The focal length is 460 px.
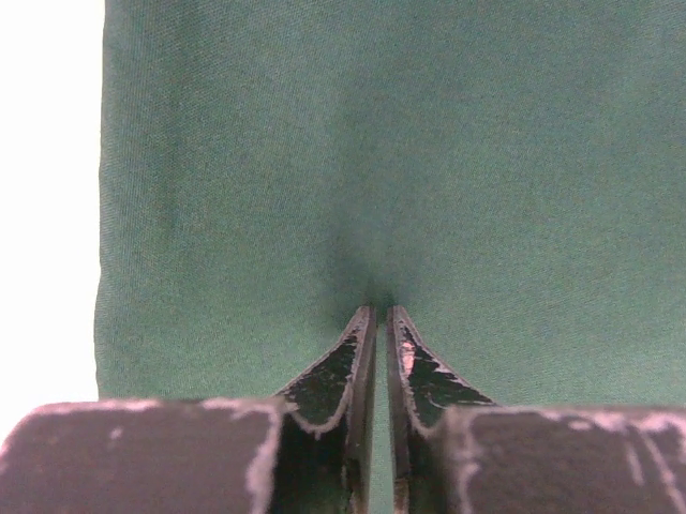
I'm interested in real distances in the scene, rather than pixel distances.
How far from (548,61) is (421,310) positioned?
8.2 centimetres

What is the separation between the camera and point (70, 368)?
0.164m

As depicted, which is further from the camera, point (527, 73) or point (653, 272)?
point (653, 272)

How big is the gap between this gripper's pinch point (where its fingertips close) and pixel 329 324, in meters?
0.017

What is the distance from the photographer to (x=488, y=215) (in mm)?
136

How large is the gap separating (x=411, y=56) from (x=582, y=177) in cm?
6.2

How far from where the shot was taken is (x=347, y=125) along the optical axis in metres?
0.124

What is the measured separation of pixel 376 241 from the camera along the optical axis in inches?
5.49

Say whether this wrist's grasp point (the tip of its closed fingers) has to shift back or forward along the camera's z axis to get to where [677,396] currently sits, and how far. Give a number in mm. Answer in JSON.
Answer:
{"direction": "forward", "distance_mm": 20}

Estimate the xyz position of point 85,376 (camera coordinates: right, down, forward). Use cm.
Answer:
(-8.7, 4.1, 16.5)

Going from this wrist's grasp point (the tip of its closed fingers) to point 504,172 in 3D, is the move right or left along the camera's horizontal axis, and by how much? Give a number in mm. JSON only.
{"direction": "right", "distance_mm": 35}

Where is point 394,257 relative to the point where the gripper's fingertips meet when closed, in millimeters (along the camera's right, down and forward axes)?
(4, -19, -7)

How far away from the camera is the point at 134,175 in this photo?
0.428ft

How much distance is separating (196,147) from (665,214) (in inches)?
5.51

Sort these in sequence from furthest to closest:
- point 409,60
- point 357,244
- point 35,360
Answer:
point 35,360, point 357,244, point 409,60

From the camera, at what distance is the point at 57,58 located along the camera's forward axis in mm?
121

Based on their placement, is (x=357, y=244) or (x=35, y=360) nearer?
(x=357, y=244)

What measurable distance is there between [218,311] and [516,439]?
4.99 inches

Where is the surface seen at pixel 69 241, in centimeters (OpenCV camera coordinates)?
(-7.9, -0.5, 14.3)

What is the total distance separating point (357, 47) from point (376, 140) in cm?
2.4

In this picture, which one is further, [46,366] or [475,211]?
[46,366]

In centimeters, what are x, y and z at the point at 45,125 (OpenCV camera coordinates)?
(-7.7, -3.4, 12.8)

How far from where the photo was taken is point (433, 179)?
0.432ft

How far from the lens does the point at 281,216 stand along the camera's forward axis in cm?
13.4

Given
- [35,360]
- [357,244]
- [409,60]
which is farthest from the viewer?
[35,360]

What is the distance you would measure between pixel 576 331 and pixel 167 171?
140 millimetres

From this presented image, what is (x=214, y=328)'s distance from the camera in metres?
0.150
